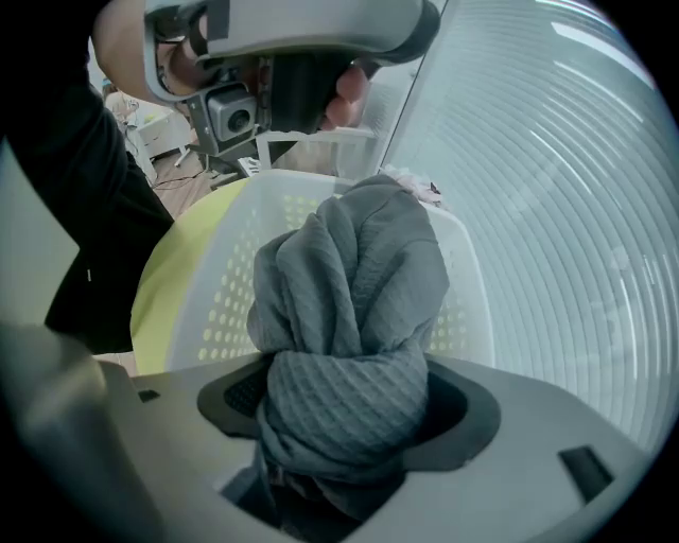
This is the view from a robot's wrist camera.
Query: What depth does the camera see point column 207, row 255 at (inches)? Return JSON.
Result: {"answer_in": 4.2}
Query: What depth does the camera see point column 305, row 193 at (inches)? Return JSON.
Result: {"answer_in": 6.8}
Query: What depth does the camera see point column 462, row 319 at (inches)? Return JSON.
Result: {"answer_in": 6.0}
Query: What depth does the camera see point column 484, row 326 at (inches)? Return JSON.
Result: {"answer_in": 5.0}
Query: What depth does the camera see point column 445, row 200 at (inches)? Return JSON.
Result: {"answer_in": 15.3}
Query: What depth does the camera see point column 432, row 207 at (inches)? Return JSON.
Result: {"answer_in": 6.9}
